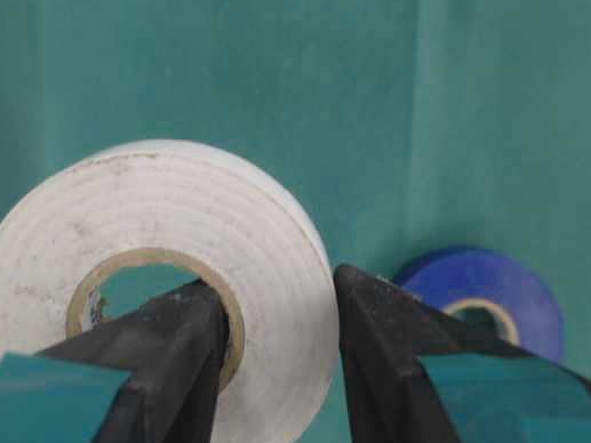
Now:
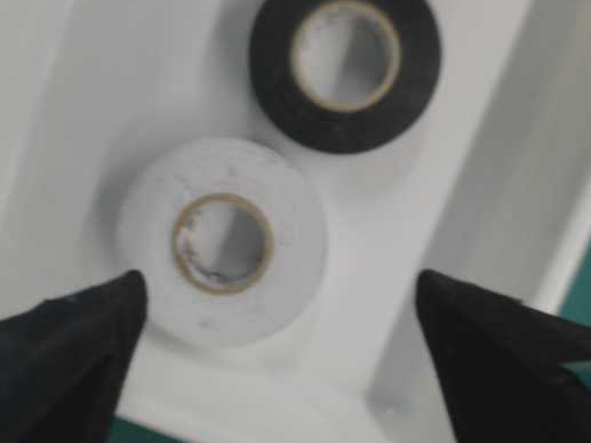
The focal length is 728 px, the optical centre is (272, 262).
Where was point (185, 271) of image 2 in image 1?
out of view
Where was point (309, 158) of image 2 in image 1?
out of view
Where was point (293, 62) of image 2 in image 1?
out of view
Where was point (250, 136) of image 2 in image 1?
out of view
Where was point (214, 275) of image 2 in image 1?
out of view
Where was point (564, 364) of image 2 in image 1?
on the gripper
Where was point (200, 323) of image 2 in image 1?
out of view
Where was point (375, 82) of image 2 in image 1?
out of view
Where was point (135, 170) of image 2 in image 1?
out of view
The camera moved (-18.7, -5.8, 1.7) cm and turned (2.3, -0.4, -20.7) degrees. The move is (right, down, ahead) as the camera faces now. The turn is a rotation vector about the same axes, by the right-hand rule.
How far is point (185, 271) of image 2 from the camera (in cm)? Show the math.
Match in image 1: out of view, so can't triangulate
Depth ≈ 26.7 cm
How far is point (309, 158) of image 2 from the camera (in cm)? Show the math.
Match in image 1: out of view, so can't triangulate
Depth ≈ 27.8 cm
